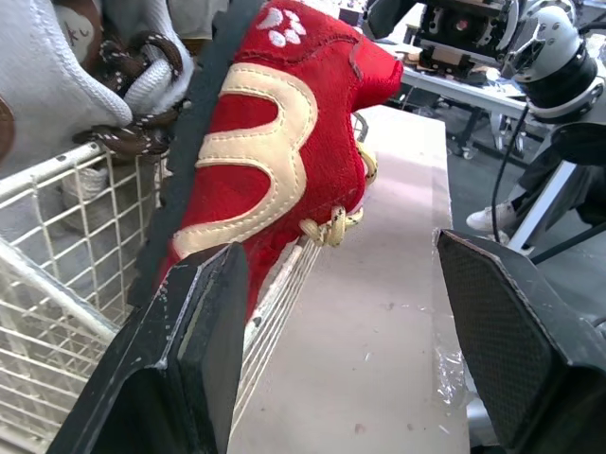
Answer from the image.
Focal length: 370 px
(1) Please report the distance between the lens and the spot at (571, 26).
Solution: 298 mm
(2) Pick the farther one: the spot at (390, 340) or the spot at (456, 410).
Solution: the spot at (390, 340)
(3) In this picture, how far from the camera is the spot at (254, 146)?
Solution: 125 mm
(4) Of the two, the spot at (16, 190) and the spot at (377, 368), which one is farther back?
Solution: the spot at (377, 368)
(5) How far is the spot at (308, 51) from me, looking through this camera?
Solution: 125 mm
